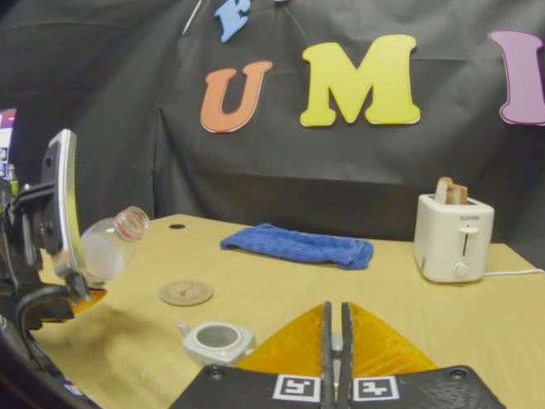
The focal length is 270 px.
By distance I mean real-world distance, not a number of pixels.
* **Euclidean distance the spot at column 198, row 113 to the spot at column 522, row 327:** 119 cm.
* **the spot at column 454, row 91 camera range:** 47 cm.
* **the spot at column 522, row 327 camera depth:** 20 cm.
